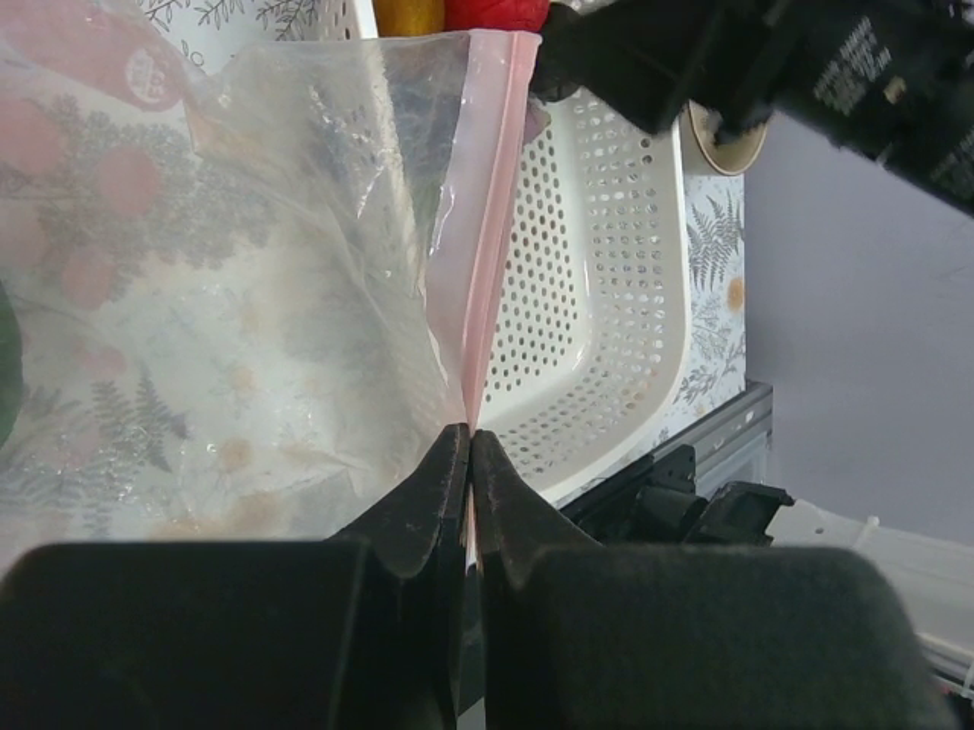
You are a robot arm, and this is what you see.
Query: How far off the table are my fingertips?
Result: 0.219 metres.
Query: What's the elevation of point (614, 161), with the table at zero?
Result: 0.044 metres.
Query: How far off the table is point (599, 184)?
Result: 0.030 metres.
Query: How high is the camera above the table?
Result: 0.329 metres.
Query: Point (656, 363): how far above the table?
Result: 0.070 metres.
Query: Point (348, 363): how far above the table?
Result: 0.000 metres.
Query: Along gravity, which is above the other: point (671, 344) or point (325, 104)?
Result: Point (671, 344).
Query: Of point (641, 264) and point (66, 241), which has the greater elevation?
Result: Point (641, 264).
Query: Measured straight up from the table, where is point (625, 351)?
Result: 0.044 metres.
